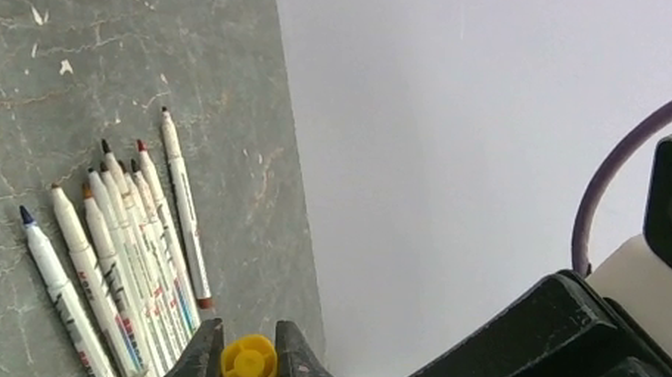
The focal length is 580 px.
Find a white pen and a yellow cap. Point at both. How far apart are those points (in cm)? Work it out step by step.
White pen: pixel (177, 162), depth ≈ 36.0 cm
Yellow cap: pixel (248, 361), depth ≈ 11.5 cm
Gap in the image plane ≈ 9.4 cm
Depth gap = 36.0 - 11.5 = 24.5 cm
Total distance = √(gap in the image plane² + depth gap²) = √(9.4² + 24.5²) = 26.2 cm
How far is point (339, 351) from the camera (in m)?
0.81
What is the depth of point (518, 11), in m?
0.68
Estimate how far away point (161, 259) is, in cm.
32.0
